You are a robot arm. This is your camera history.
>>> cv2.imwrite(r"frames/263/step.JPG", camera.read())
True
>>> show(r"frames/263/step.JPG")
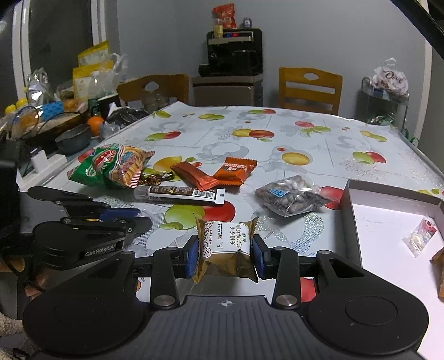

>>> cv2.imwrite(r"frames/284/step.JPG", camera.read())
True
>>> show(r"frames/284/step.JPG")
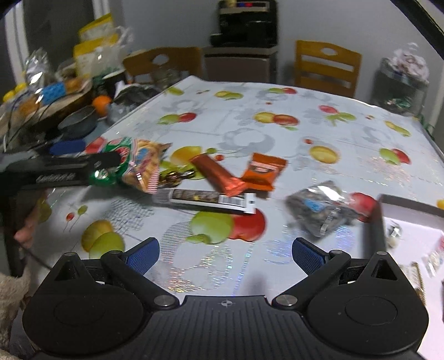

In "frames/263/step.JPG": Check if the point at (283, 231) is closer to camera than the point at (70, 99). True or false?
True.
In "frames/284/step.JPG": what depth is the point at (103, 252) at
223 mm.
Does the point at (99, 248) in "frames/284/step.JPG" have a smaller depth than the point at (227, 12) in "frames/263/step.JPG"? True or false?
True.
